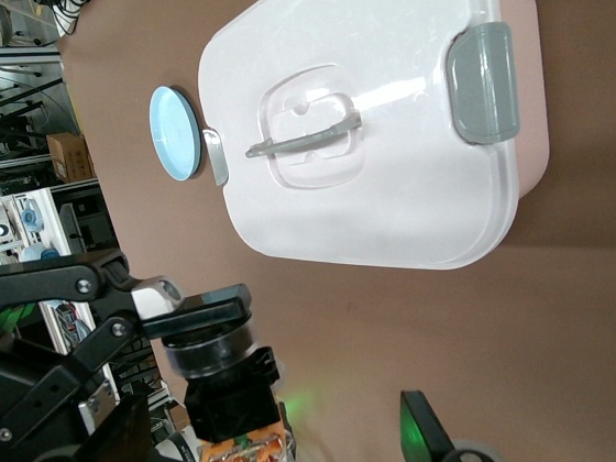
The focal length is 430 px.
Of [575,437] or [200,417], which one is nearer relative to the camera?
[200,417]

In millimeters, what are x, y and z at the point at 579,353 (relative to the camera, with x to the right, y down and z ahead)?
(258, 117, 401)

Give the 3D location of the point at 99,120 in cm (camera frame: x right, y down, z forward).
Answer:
(-60.0, -31.8, 122.0)

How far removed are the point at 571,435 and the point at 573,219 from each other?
228 millimetres

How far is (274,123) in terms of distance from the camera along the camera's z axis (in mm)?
404

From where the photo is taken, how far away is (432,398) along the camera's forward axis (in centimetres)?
55.6

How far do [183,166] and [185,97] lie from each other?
137 mm

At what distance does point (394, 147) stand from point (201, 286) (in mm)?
796

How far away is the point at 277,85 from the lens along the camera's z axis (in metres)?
0.385

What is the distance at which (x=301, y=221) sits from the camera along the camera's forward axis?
409 millimetres

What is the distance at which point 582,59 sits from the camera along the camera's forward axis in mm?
339

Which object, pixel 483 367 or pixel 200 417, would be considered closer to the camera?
pixel 200 417

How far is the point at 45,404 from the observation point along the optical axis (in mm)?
152

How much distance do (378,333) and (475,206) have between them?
364 mm

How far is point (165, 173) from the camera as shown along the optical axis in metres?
0.981

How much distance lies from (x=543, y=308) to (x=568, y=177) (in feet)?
0.429

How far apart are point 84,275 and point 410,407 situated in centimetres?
12.3

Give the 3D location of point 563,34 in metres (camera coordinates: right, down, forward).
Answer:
(0.204, -0.156, 0.343)

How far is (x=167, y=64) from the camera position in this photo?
2.728 feet

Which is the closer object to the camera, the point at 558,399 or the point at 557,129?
the point at 557,129

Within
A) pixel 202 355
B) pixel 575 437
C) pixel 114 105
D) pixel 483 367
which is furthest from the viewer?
pixel 114 105

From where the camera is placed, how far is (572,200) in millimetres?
371

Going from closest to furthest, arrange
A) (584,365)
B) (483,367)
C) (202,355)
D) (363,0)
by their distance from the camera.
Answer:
(202,355) → (363,0) → (584,365) → (483,367)
